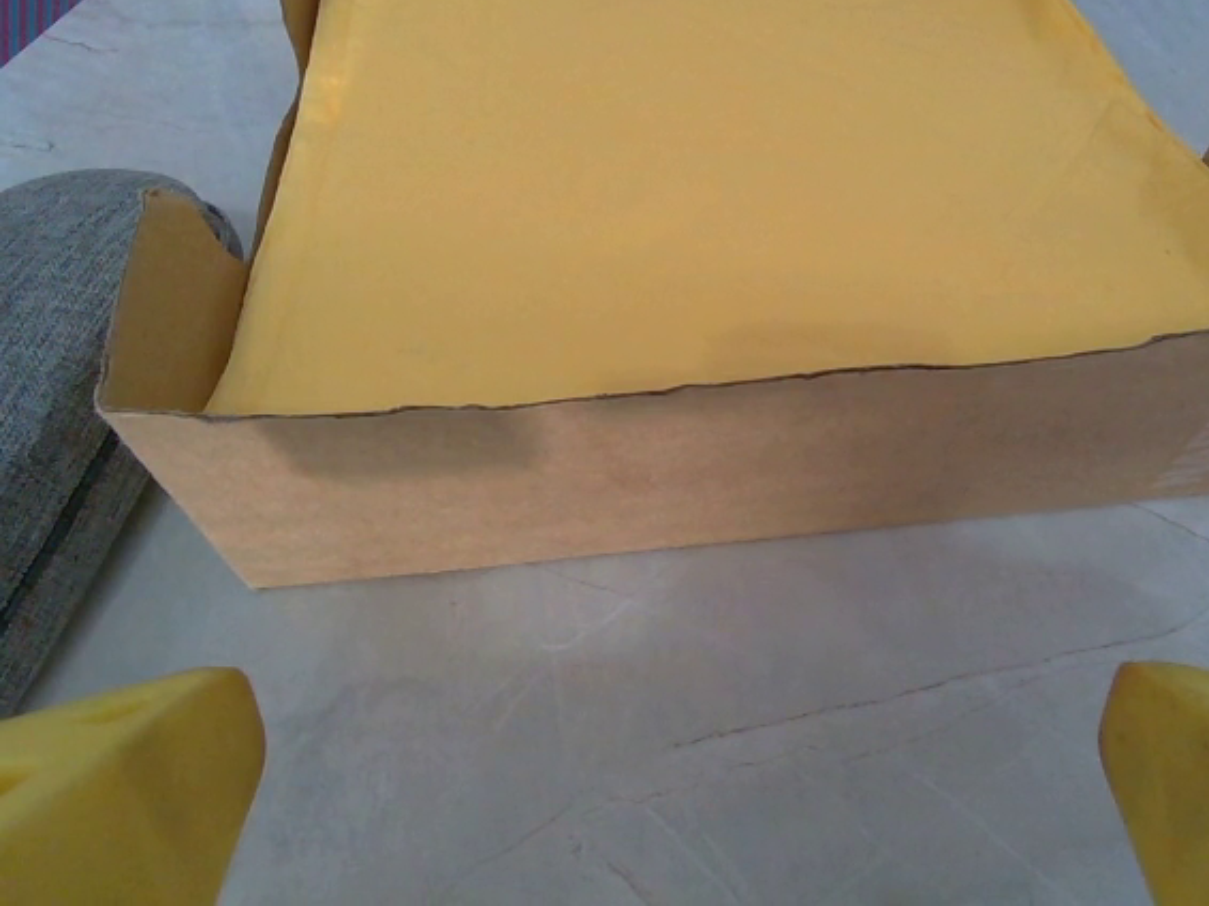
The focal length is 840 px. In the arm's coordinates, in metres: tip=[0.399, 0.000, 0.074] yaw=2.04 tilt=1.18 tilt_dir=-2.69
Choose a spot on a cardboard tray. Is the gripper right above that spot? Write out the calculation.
Cardboard tray: pixel (406, 490)
Spot straight below the gripper: (665, 843)
Gap right in the image ≈ -0.041 m
Gap up in the image ≈ 0.042 m
Image right, in the arm's axes = (cos(yaw), sin(yaw)) = (cos(2.04), sin(2.04)) = (-0.452, 0.892)
Image up, in the arm's axes = (-sin(yaw), cos(yaw)) = (-0.892, -0.452)
Move = gap right * image right + gap up * image up = -0.041 * (-0.452, 0.892) + 0.042 * (-0.892, -0.452) = (-0.019, -0.056) m
New position = tip + move = (0.399, 0.000) + (-0.019, -0.056) = (0.380, -0.056) m
Length of the move = sqrt((-0.019)^2 + (-0.056)^2) = 0.059 m
Lined up (within 0.02 m)? 0.059 >= 0.02, so no
